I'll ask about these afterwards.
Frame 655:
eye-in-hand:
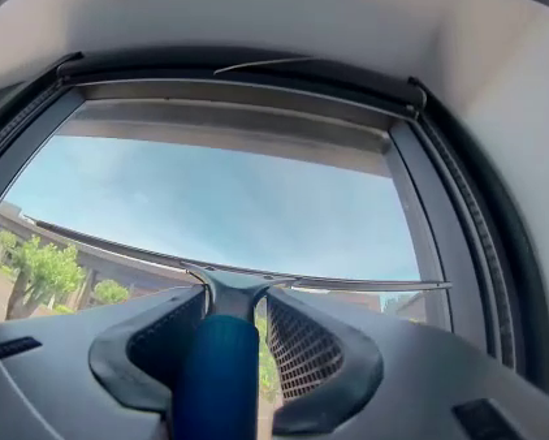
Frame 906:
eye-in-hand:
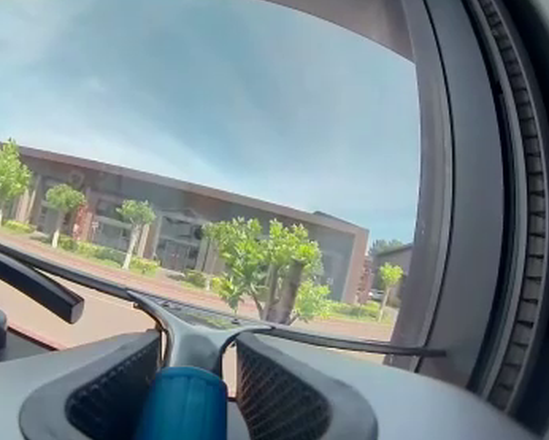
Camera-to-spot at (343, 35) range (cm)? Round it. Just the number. 123
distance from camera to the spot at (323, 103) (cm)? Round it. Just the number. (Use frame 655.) 35
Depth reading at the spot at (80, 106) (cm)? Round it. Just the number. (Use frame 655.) 29
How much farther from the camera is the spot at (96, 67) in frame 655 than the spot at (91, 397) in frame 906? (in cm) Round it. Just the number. 19
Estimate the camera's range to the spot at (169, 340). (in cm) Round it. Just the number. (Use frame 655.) 7
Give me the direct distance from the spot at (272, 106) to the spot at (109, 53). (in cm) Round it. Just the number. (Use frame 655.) 46
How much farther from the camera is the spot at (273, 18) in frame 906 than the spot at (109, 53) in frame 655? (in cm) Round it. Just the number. 82
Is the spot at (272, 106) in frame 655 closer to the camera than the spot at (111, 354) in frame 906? no
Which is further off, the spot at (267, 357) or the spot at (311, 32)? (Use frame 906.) spot at (311, 32)
